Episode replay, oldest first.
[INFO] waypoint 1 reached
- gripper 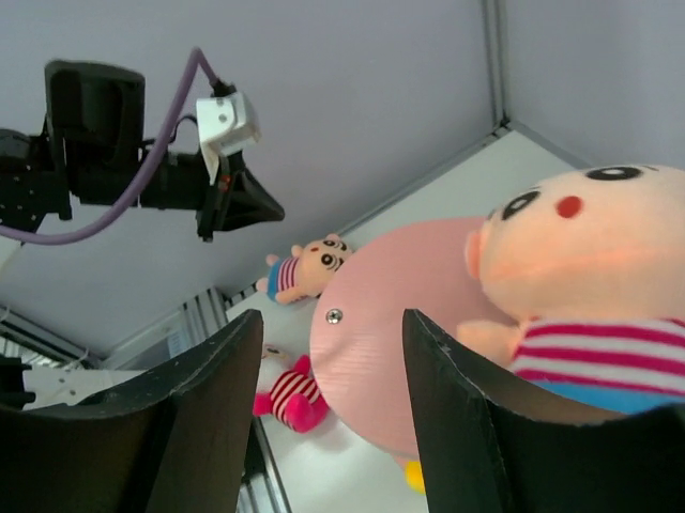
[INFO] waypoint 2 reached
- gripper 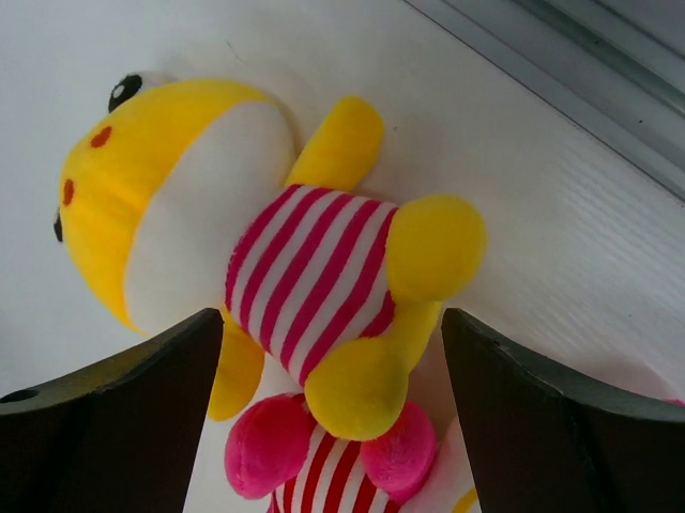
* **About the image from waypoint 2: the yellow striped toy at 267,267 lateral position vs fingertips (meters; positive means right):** -0.024
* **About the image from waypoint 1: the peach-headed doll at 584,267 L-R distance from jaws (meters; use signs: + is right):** +0.109
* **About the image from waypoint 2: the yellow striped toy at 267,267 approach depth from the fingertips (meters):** 0.017
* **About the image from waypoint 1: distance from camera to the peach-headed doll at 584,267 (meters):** 0.182
